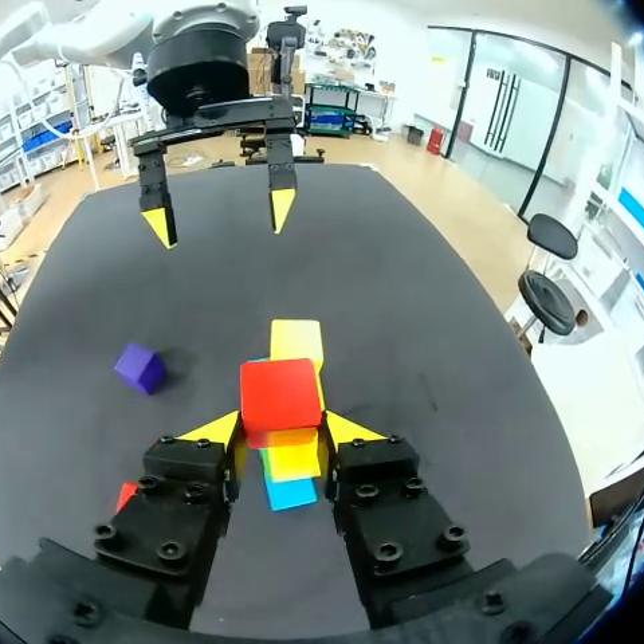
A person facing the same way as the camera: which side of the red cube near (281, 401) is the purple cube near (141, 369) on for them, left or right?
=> left
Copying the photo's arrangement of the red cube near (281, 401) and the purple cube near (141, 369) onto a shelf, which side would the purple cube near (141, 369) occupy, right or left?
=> left
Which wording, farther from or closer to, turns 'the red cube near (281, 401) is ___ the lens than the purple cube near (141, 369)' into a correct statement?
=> closer to
